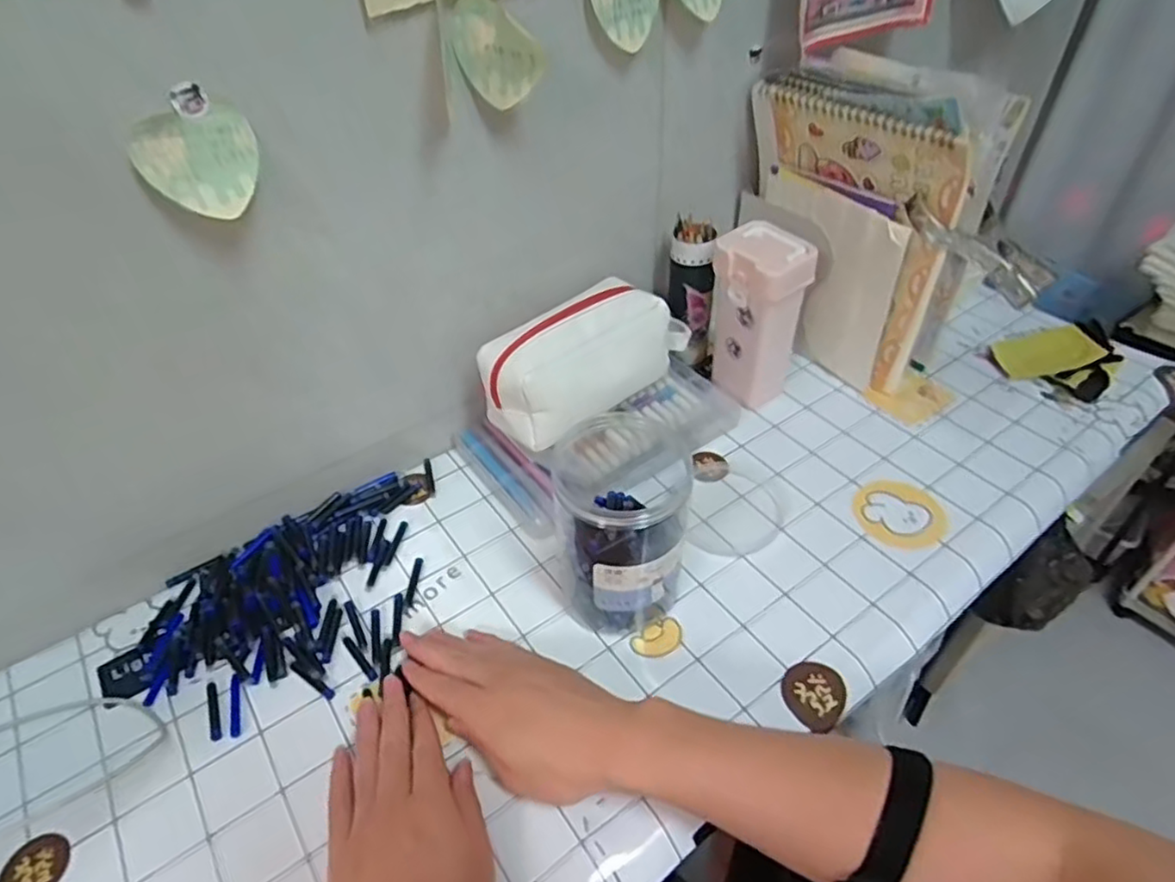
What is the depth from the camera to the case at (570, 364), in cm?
62.9
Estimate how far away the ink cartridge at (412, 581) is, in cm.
56.8
